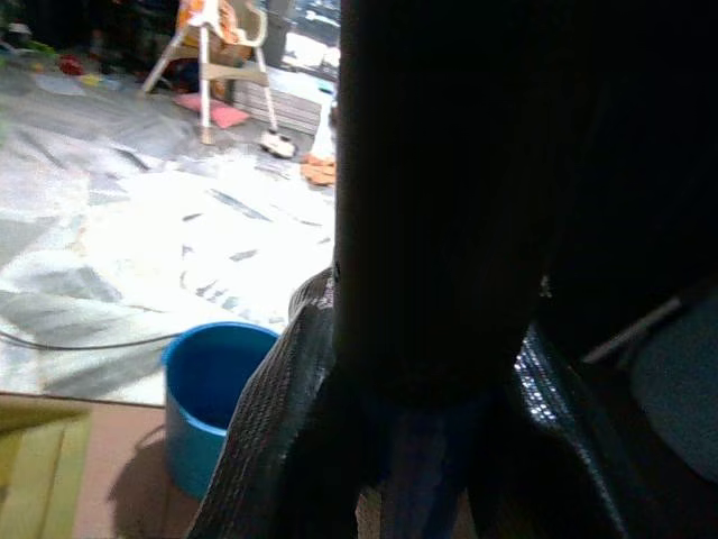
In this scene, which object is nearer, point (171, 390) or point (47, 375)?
point (171, 390)

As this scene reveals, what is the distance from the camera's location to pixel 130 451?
876 millimetres

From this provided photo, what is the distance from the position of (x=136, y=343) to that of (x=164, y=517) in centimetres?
41.8

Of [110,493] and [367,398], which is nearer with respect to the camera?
[367,398]

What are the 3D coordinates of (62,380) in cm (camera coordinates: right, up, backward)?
(-61.7, -24.5, -94.5)

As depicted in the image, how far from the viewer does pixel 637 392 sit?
32.74 inches

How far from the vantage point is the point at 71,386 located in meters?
0.937

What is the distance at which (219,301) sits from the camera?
1.298 metres

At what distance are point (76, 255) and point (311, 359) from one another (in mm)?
1439

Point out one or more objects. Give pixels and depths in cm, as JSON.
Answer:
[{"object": "blue handle", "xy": [421, 473], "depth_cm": 6.5}]

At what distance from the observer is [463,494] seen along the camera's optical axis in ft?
0.229

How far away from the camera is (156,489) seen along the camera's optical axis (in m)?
0.842

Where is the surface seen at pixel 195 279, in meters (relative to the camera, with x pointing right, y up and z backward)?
(-0.485, -0.051, -1.346)

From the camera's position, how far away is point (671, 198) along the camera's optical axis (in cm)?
81.3

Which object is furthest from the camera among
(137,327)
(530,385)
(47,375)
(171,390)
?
(137,327)

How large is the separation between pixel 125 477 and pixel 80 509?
78mm

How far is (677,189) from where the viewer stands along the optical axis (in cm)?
80.8

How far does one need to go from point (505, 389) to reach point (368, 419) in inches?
0.73
